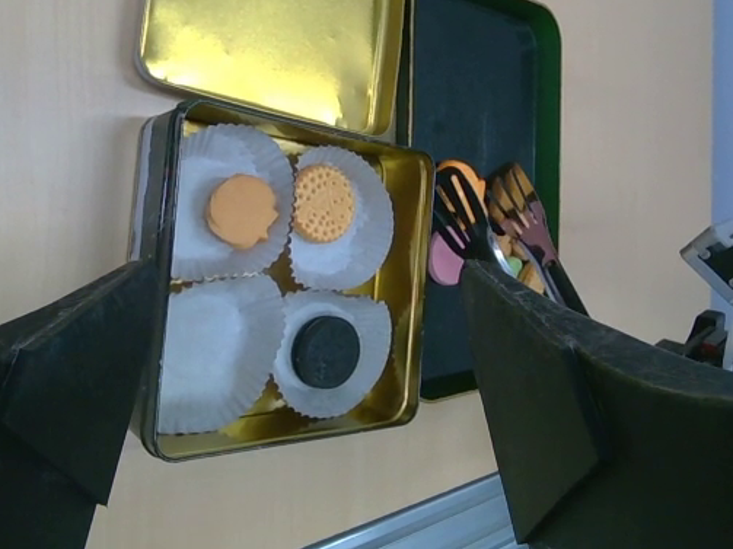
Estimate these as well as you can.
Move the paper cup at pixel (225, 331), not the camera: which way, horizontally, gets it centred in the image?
Right.

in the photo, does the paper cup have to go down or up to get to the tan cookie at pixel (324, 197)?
Up.

